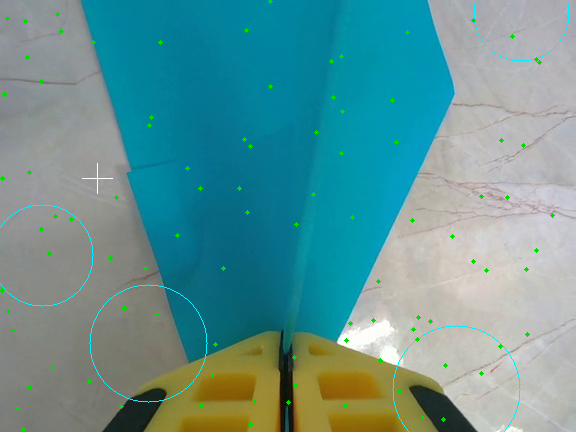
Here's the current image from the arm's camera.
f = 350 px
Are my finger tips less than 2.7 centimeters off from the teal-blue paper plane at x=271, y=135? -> No
